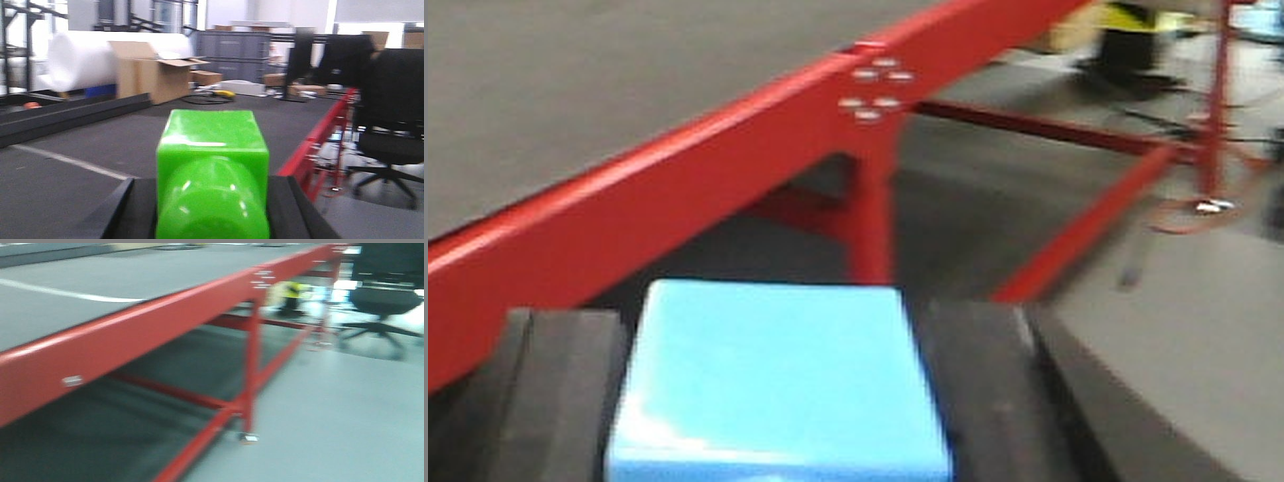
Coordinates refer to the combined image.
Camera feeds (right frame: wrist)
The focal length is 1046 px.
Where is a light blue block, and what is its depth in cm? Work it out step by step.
Position in the image: (773, 440)
Opposite edges: (606, 459), (951, 459)
Size in pixels = 951 − 606 = 345 px
Actual size ≈ 3.0 cm
Depth = focal length × actual size / size in pixels = 1046 × 3.0 / 345 = 9.1 cm
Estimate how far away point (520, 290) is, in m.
0.850
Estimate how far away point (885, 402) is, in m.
0.099
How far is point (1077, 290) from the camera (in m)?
2.034
